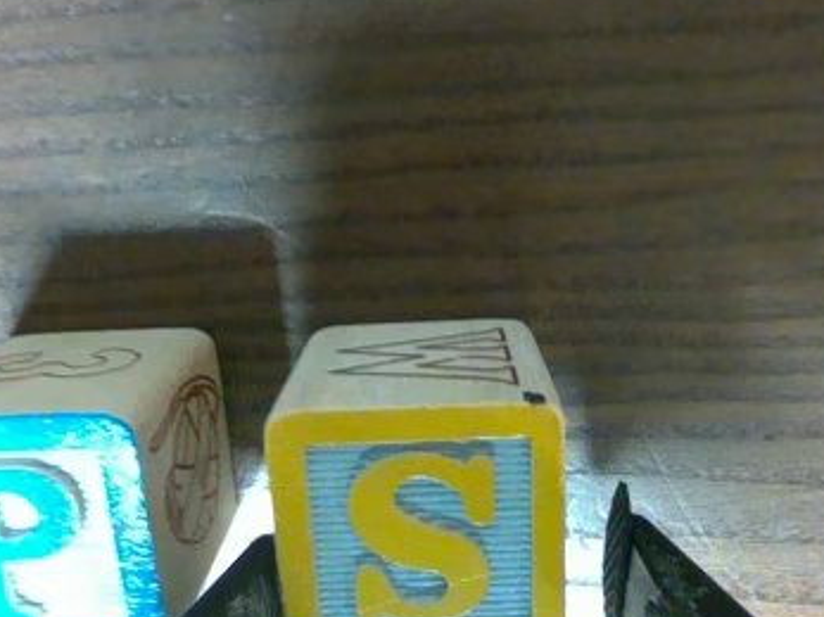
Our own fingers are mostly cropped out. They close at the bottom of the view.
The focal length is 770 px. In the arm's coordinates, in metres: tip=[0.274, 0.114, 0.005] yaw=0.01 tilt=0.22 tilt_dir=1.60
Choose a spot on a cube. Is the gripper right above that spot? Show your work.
Cube: at (419, 414)
Where the gripper would land: (432, 597)
Gap right in the image ≈ -0.002 m
Gap up in the image ≈ 0.029 m
Image right, in the arm's axes = (cos(yaw), sin(yaw)) = (cos(0.01), sin(0.01)) = (1.000, 0.010)
Image up, in the arm's axes = (-sin(yaw), cos(yaw)) = (-0.010, 1.000)
Move = gap right × image right + gap up × image up = -0.002 × (1.000, 0.010) + 0.029 × (-0.010, 1.000) = (-0.002, 0.029) m
Target = tip + move = (0.274, 0.114) + (-0.002, 0.029) = (0.272, 0.143) m
Distance to move = √((-0.002)² + 0.029²) = 0.029 m
Lined up (within 0.02 m)? 0.029 ≥ 0.02, so no
